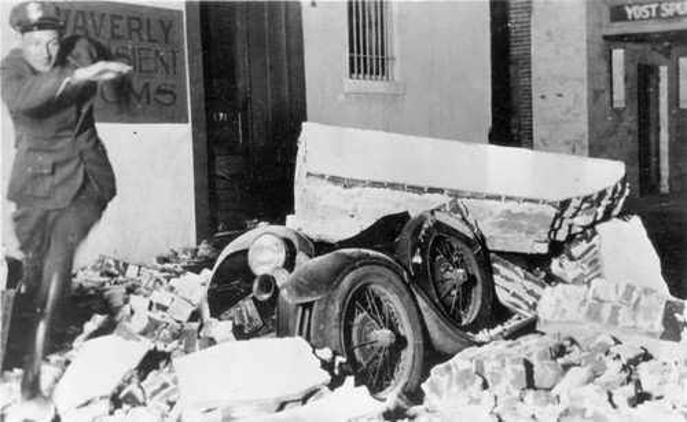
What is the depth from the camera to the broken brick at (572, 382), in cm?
548.0
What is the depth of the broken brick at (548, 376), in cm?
552.7
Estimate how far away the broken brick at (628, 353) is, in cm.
585.9
